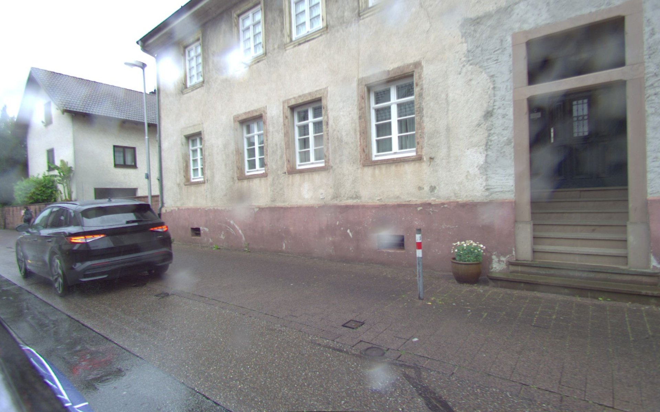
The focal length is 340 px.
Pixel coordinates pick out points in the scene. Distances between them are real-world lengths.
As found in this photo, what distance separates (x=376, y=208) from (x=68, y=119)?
20491 millimetres

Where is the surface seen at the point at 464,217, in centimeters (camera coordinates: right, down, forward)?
(228, 20, 560)

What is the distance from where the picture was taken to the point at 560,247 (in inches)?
197

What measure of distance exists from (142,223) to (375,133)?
4.55m

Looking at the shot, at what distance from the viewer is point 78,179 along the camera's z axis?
19196 mm

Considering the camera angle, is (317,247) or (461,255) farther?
(317,247)

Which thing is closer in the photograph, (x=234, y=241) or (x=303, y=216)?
(x=303, y=216)

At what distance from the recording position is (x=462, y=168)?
565cm

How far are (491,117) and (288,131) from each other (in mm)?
4476

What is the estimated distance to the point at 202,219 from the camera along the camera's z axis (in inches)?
414

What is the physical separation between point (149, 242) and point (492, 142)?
577 centimetres

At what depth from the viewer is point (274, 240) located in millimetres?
8557

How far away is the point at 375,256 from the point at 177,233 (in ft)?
12.0

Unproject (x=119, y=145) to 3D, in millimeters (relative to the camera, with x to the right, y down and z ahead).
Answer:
(-12571, -3517, 20992)

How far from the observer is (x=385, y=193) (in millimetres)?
6582

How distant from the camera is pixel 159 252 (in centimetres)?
588

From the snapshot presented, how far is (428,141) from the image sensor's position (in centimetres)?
603

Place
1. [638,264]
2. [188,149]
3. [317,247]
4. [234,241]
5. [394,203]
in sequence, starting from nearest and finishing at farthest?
[638,264] → [394,203] → [317,247] → [234,241] → [188,149]

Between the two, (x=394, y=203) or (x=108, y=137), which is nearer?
(x=394, y=203)

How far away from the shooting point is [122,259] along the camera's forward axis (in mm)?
5487

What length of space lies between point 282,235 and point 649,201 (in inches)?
268

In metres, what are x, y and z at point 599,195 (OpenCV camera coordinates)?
(4.59, -0.14, 5.73)

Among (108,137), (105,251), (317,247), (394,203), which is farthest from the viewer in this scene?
(108,137)
